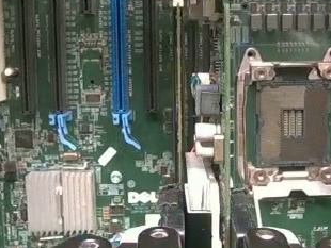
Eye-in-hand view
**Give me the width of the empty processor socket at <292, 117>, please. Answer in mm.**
49

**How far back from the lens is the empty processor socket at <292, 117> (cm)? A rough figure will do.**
29

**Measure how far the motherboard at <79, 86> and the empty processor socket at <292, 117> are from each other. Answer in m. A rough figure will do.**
0.14

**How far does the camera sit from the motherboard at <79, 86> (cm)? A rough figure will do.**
28

